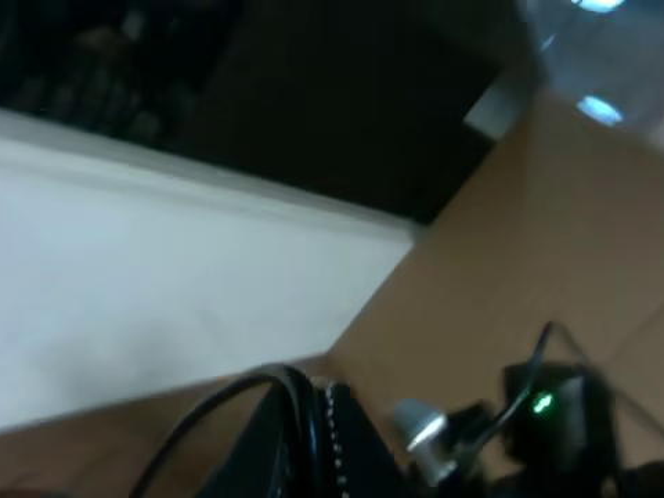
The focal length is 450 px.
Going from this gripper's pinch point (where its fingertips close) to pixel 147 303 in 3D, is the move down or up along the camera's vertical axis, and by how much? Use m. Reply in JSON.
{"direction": "down", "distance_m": 0.034}

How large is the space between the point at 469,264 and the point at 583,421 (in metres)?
0.681

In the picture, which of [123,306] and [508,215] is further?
[508,215]

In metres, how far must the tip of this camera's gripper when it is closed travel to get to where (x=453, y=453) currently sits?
0.214

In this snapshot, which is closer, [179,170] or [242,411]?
[179,170]

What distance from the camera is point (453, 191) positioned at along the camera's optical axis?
104.6cm

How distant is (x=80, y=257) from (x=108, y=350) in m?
0.174

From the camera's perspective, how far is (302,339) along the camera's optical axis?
37.99 inches

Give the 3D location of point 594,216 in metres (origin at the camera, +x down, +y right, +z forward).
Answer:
(-0.060, 0.486, 0.857)

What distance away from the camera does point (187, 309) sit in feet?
2.011

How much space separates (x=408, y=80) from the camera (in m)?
0.777

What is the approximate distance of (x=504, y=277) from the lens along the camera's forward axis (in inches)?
36.64

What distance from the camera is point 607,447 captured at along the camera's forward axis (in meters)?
0.302

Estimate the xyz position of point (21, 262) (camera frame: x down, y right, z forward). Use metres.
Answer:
(0.012, -0.281, 0.390)

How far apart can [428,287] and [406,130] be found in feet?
1.150

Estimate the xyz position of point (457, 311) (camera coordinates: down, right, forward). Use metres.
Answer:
(0.135, 0.266, 0.976)

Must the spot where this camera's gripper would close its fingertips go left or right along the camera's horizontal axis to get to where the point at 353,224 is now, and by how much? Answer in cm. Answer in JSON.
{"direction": "right", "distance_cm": 4.2}

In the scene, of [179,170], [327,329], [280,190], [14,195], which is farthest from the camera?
[327,329]

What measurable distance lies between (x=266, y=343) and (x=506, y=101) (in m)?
0.753

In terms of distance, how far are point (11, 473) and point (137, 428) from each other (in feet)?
0.556

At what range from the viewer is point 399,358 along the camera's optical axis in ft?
3.404

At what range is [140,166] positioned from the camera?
17.15 inches

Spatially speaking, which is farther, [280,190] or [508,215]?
[508,215]

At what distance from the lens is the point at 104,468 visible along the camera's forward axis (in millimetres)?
556

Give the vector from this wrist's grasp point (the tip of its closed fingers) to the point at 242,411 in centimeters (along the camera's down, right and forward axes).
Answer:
(25.6, -15.4, 69.7)

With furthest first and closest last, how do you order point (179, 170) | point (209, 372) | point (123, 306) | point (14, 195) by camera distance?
point (209, 372), point (123, 306), point (179, 170), point (14, 195)

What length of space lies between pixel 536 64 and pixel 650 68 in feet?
0.830
